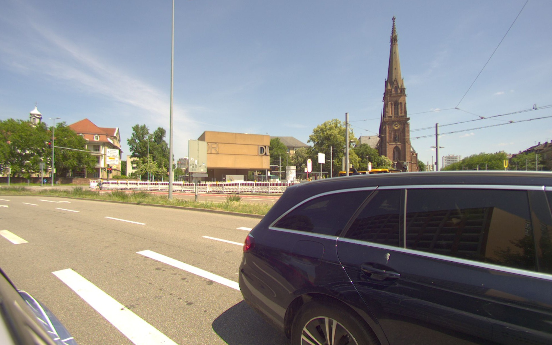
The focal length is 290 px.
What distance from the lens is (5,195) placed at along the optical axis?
25.8 m

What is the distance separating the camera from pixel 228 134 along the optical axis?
1522 inches

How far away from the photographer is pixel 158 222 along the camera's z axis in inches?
376

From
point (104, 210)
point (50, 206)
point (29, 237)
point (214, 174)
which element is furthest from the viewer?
point (214, 174)

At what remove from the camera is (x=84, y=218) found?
10715 mm

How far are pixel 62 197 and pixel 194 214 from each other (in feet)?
54.9

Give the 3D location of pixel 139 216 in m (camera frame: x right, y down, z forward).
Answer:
(-5.17, 1.69, 11.21)

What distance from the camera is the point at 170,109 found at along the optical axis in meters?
16.2

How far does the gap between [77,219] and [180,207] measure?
13.3 feet

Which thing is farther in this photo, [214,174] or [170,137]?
[214,174]

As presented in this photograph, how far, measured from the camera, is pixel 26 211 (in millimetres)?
13450

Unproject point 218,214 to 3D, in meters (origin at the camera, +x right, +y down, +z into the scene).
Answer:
(-2.08, 1.63, 11.30)

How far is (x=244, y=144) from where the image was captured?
3941 cm

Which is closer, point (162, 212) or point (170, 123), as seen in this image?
point (162, 212)

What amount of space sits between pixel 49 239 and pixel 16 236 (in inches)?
53.4

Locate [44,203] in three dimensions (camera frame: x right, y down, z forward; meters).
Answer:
(-14.31, 1.97, 18.08)

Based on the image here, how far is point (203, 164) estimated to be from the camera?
1518 centimetres

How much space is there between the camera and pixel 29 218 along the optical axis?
1087cm

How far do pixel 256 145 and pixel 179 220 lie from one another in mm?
30768

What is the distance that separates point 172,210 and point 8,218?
596cm

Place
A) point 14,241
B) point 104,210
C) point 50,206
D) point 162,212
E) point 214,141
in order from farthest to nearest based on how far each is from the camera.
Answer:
point 214,141 → point 50,206 → point 104,210 → point 162,212 → point 14,241

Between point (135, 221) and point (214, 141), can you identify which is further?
point (214, 141)

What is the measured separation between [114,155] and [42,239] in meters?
42.6
